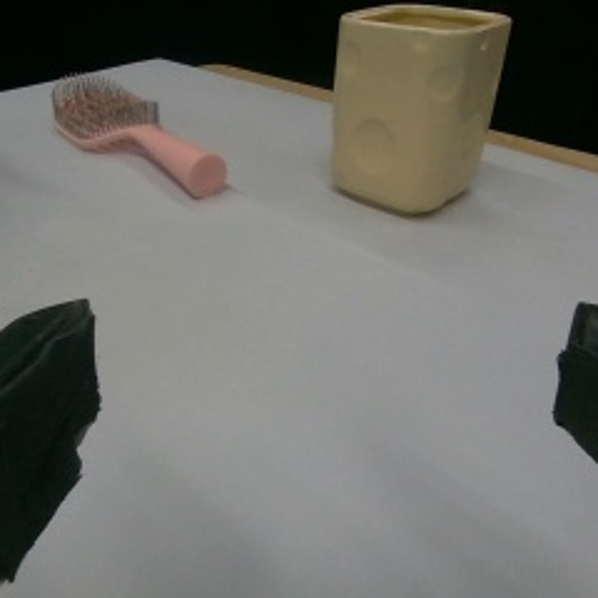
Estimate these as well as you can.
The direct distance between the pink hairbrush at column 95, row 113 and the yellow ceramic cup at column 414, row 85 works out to 274 mm.
